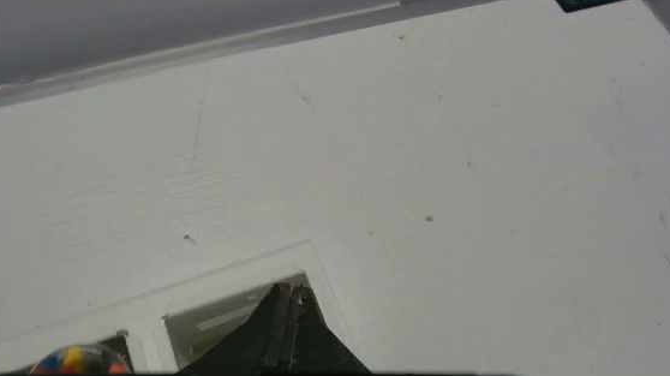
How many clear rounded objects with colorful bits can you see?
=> One
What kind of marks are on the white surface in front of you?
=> Dark specks and faint scratches
depth from camera for the spot at pixel column 234, row 273
=> around 10in
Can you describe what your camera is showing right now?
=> A scuffed white surface fills most of the view, with white-rimmed compartments, a dark gripper tip and part of a clear rounded object with colorful bits along the bottom edge.
